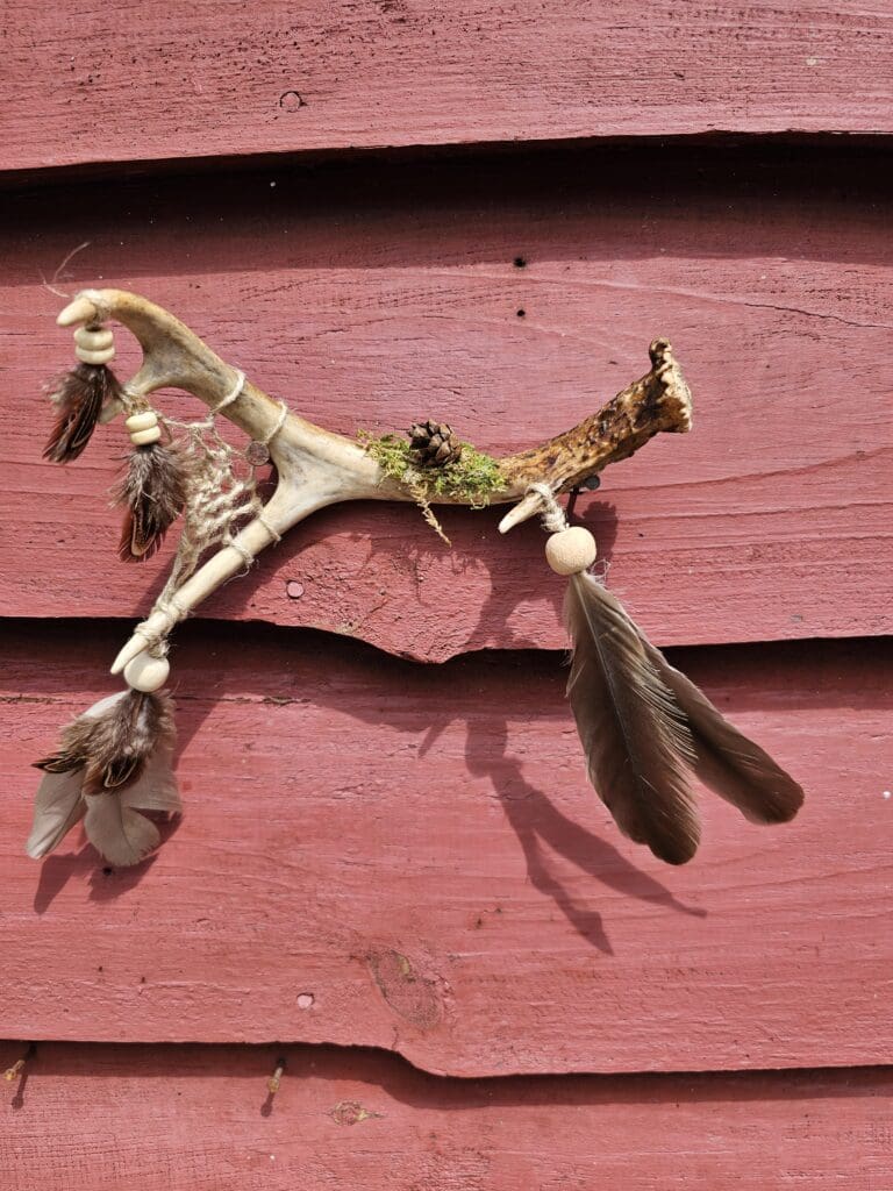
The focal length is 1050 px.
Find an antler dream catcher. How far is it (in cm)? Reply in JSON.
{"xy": [337, 468], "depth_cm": 42.9}
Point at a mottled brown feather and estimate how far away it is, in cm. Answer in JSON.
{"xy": [149, 499], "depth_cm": 39.7}
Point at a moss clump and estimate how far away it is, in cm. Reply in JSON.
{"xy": [436, 480], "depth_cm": 42.3}
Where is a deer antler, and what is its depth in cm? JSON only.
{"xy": [348, 461], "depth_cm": 42.9}
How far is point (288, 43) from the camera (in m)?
0.425
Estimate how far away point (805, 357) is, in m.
0.441
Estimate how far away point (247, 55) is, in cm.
42.6
